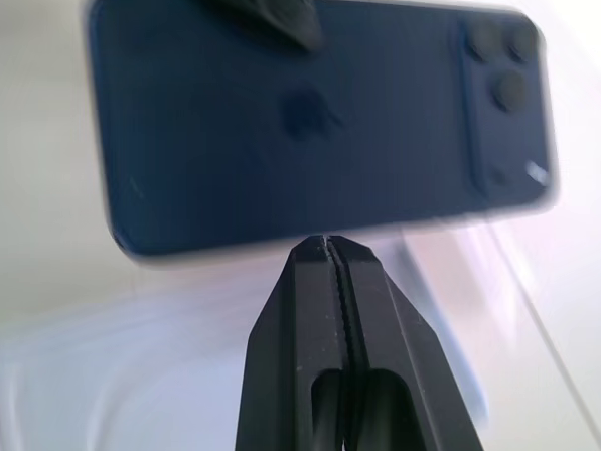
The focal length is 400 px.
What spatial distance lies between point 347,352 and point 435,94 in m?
0.099

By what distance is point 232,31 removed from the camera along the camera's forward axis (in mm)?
108

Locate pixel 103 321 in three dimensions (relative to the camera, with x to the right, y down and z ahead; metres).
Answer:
(-0.077, 0.038, 0.153)

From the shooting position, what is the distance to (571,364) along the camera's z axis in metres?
0.247

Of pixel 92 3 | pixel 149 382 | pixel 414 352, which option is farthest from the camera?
pixel 149 382

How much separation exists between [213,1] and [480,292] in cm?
21.8

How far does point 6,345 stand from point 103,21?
11.6 cm

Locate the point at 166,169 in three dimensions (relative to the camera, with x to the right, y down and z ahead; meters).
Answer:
(-0.035, -0.015, 0.102)

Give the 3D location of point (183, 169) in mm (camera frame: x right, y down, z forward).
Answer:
(-30, -15, 103)

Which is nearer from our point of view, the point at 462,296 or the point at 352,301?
the point at 352,301

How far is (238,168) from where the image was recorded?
10.8 centimetres

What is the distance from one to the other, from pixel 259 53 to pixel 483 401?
19.6 cm

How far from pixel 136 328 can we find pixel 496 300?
0.681ft

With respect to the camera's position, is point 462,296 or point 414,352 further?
point 462,296

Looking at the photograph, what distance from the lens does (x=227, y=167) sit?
0.351ft

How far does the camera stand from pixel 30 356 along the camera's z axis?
5.49 inches

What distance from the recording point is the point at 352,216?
11.8cm

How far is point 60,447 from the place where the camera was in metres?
0.131

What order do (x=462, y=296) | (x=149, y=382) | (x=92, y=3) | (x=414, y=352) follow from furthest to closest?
(x=462, y=296) → (x=149, y=382) → (x=92, y=3) → (x=414, y=352)

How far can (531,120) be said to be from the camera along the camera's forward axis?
0.143 metres

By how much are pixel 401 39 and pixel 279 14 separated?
42 mm

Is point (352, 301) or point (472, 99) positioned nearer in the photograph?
point (352, 301)

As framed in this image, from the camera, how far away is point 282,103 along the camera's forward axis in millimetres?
113
